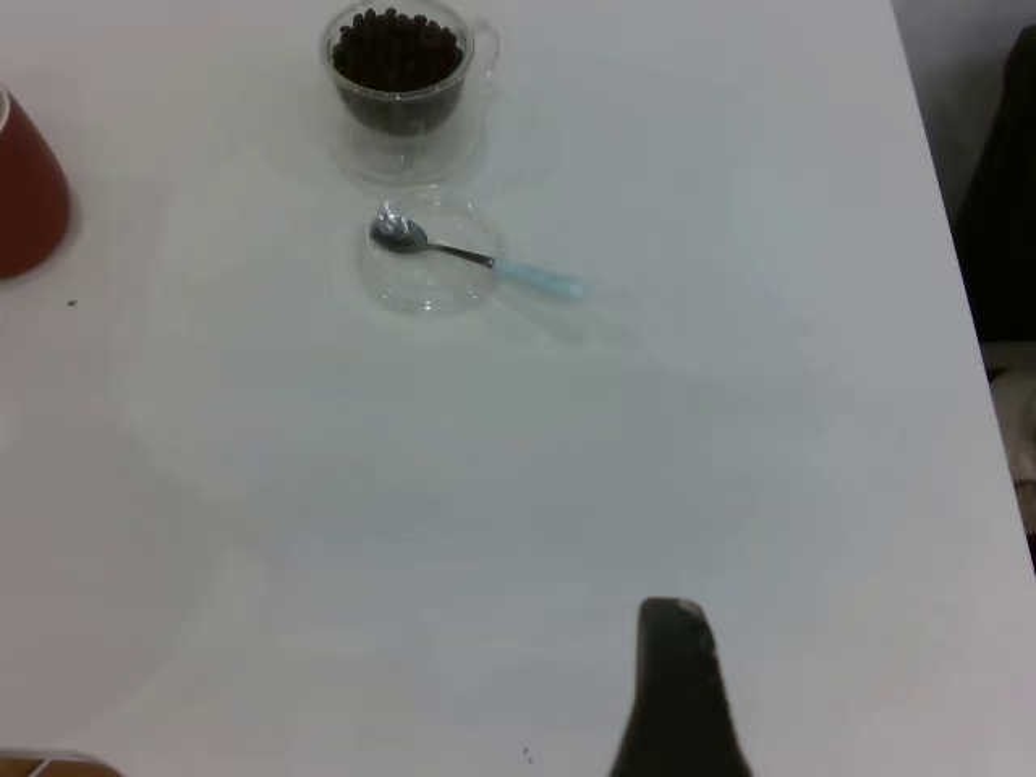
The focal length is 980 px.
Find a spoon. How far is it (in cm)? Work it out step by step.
Position in the image: (394, 230)
Edge pixels: (373, 223), (577, 299)
Size in the image = sqrt((577 - 373)**2 + (299 - 223)**2) = 218 px
Physical size ~ 12.8 cm
Depth = focal length * physical size / size in the image = 980 * 12.8 / 218 = 57.5 cm
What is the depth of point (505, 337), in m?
0.550
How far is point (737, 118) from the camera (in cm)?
64.1
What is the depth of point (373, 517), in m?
0.493
